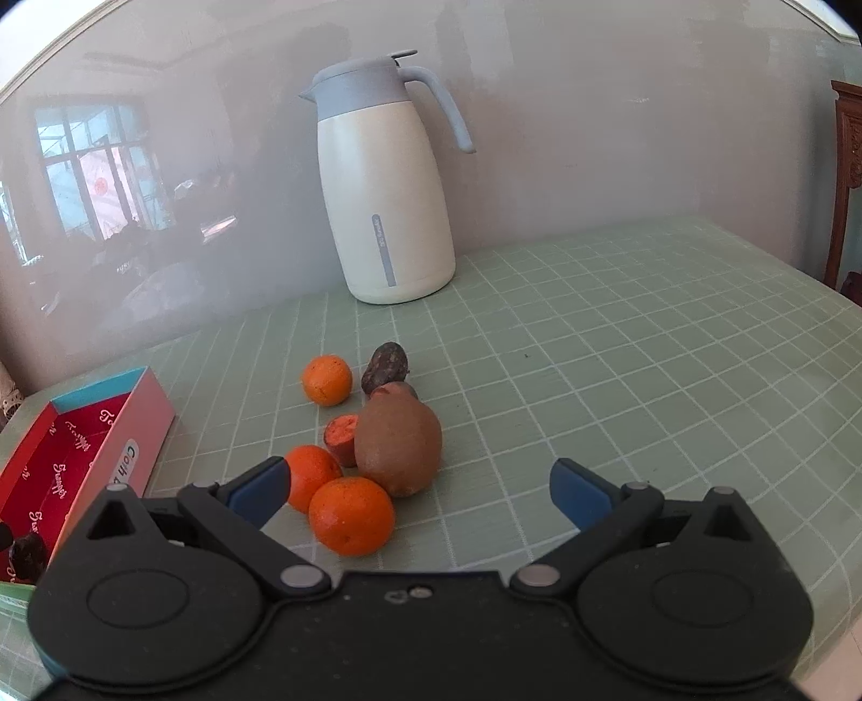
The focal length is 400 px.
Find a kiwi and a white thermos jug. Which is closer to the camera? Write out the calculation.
Kiwi: at (399, 434), depth ≈ 21.0 cm
White thermos jug: at (378, 166), depth ≈ 35.5 cm
Depths: 21.0 < 35.5
Closer: kiwi
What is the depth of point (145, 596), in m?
0.042
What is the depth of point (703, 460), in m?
0.190
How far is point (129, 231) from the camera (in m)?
0.443
